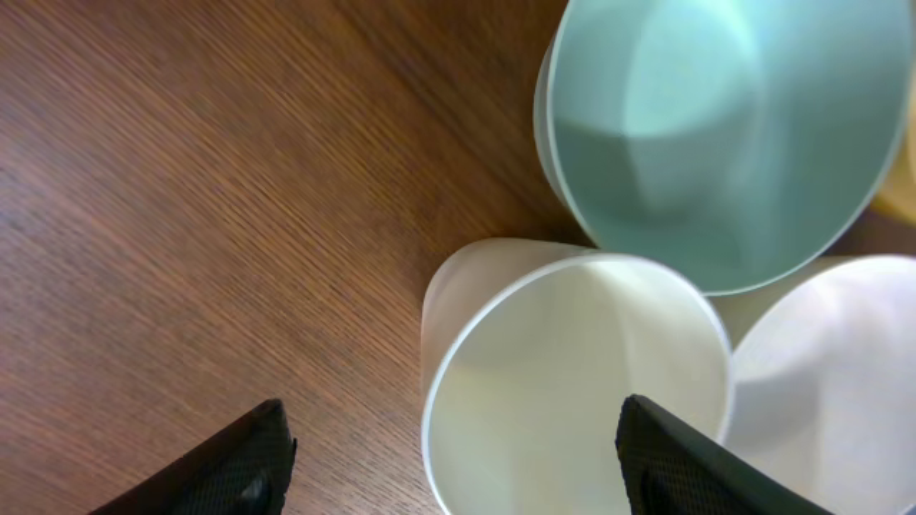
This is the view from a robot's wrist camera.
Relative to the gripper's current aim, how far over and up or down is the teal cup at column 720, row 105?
Right 10 centimetres, up 5 centimetres.
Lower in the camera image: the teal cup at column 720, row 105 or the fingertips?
The fingertips.
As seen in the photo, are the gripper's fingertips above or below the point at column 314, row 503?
Above.
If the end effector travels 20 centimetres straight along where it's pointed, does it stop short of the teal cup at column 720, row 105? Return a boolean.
False
